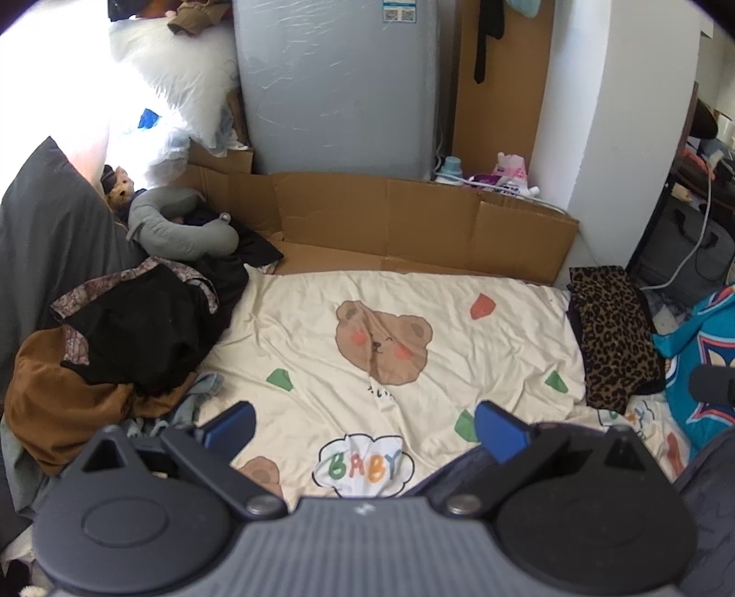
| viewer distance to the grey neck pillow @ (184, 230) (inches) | 26.2 |
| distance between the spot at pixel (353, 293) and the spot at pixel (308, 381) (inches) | 9.6 |
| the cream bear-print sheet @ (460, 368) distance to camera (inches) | 25.2 |
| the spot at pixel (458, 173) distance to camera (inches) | 30.1 |
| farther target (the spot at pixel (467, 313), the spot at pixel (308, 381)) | spot at pixel (467, 313) |
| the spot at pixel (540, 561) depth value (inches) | 1.6 |
